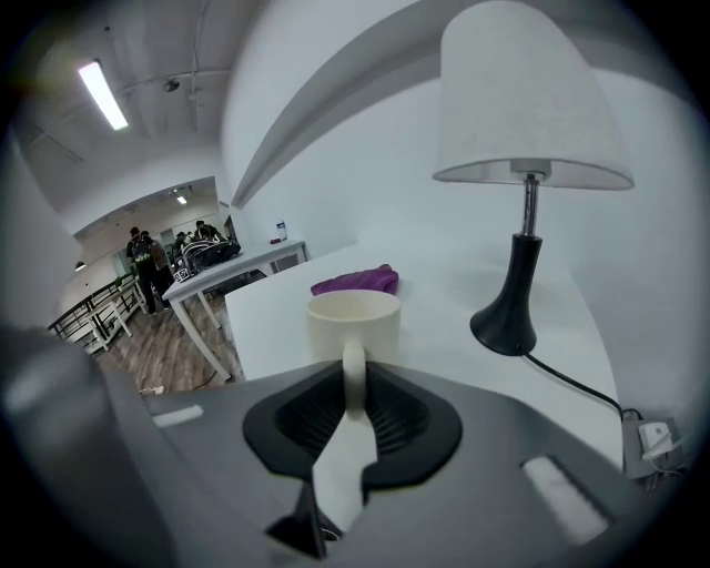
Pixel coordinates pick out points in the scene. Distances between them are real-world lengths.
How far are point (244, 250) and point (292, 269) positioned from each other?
111.0 centimetres

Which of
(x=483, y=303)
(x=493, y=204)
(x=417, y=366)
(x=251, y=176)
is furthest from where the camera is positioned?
(x=251, y=176)

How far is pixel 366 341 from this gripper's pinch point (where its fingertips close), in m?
0.02

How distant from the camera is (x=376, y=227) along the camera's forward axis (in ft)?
2.20

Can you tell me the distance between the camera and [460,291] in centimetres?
29.5

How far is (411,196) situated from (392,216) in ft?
0.35

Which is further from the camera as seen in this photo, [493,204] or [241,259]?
[241,259]

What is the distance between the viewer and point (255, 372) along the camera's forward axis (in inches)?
7.50

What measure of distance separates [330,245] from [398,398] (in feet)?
3.08

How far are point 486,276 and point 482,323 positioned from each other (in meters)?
0.19

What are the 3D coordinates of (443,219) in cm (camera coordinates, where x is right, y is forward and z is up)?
(26.0, 46.9, 18.6)

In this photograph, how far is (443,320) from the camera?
9.32 inches

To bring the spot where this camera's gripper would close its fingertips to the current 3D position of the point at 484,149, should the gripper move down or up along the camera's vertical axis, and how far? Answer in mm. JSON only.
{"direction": "up", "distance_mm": 142}

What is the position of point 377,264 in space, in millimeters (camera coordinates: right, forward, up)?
(56, 489, 44)

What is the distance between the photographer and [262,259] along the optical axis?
102.0 centimetres

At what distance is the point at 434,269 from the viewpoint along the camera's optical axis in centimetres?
40.4

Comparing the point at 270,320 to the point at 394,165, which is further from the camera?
the point at 394,165

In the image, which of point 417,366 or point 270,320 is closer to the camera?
point 417,366

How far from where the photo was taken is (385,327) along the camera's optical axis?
4.46 inches

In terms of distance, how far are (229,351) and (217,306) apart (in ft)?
3.97

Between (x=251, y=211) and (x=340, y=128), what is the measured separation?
195.3 centimetres

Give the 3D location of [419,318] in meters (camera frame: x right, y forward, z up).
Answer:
(0.095, 0.249, -0.062)

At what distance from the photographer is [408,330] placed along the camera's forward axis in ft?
0.76

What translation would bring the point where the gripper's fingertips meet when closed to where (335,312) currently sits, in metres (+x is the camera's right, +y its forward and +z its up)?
(-0.014, 0.041, 0.024)

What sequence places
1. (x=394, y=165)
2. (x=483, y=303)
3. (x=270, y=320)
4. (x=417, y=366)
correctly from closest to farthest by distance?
(x=417, y=366)
(x=483, y=303)
(x=270, y=320)
(x=394, y=165)

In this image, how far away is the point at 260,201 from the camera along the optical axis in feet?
5.20

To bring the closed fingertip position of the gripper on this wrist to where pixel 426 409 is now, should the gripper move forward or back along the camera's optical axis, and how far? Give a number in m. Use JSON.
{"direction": "back", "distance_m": 0.051}
